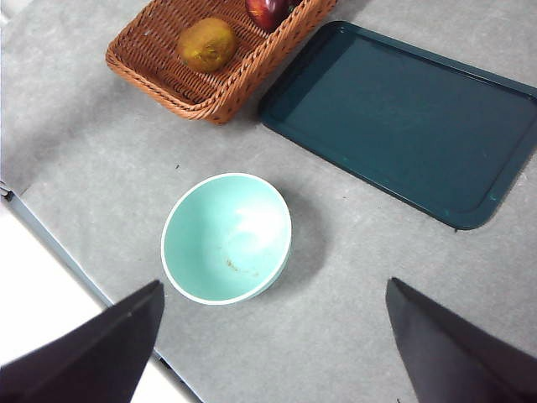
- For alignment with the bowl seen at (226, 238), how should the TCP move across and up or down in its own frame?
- Left by 0.051 m, then down by 0.105 m.
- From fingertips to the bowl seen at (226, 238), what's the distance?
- About 0.272 m.
